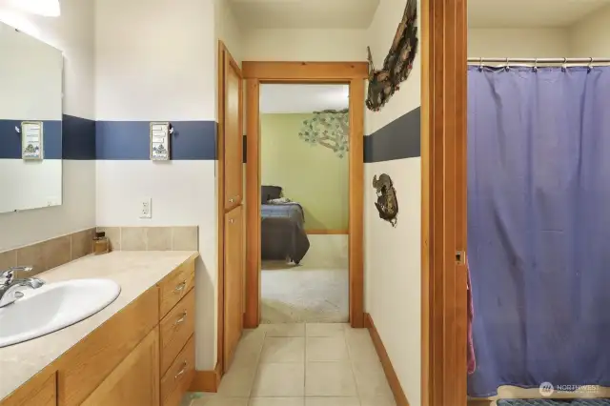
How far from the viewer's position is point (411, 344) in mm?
1687

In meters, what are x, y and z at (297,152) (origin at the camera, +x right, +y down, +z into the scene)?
(-0.15, -1.06, 7.05)

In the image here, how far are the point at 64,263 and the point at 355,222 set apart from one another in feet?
6.80

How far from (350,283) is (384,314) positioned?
0.67 m

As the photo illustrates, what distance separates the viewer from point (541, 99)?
191 centimetres

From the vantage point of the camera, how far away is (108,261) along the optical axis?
5.68 feet

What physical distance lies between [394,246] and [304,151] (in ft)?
17.1

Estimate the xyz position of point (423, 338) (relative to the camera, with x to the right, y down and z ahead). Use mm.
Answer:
(529, 605, 1476)

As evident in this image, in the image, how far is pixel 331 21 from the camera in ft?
8.90

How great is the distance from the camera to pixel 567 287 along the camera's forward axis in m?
1.94

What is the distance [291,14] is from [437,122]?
1826 mm

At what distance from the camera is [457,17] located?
134 cm

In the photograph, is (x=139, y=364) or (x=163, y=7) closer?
(x=139, y=364)

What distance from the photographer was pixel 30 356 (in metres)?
0.82

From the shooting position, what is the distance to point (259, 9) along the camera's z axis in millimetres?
2533

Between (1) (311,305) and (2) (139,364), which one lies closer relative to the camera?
(2) (139,364)

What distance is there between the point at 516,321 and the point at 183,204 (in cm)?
208

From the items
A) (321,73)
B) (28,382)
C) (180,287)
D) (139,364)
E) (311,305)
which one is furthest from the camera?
(311,305)

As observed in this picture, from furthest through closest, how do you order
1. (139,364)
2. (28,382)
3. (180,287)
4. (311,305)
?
(311,305)
(180,287)
(139,364)
(28,382)

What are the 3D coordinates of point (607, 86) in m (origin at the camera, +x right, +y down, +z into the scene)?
(1.74, -0.67, 1.91)

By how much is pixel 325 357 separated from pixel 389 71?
203cm

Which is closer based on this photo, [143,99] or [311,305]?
[143,99]

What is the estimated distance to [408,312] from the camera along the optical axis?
174cm
